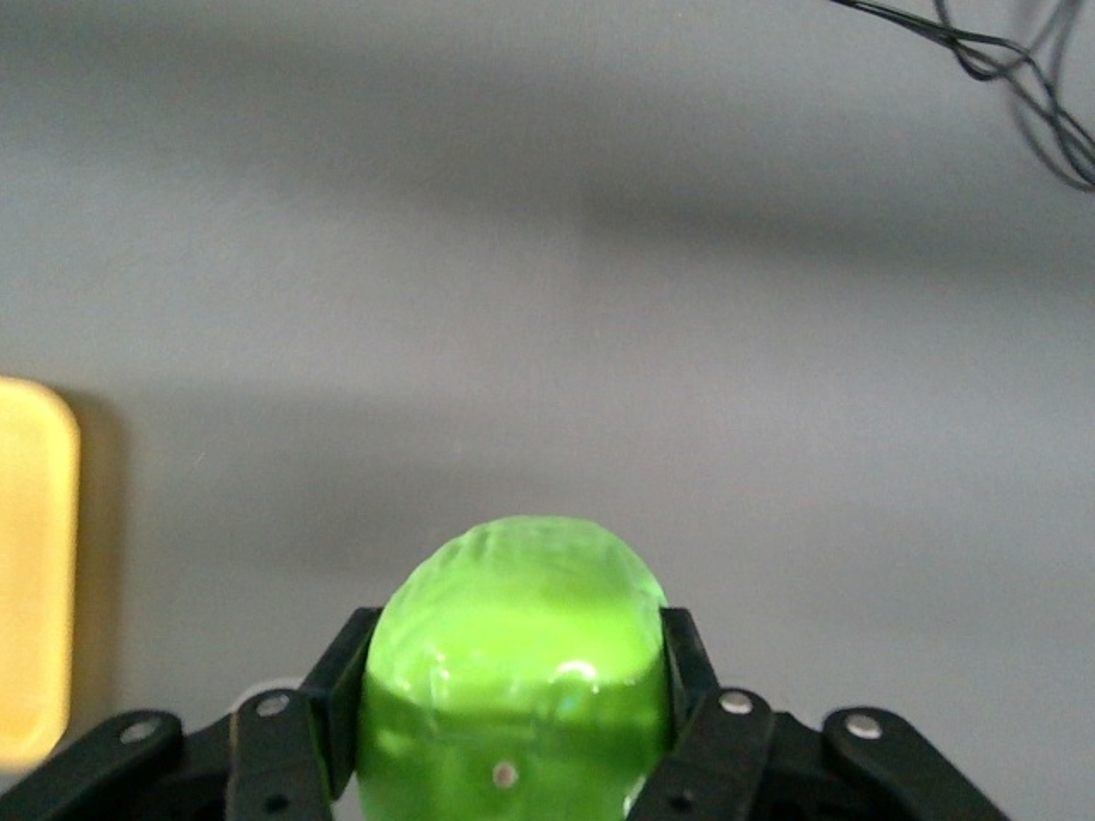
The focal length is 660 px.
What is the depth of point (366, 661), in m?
0.137
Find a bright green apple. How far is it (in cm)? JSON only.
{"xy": [514, 599], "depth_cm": 12.6}
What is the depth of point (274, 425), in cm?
43.7
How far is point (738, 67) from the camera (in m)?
0.396
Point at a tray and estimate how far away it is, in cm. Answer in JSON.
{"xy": [33, 567], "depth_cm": 45.4}
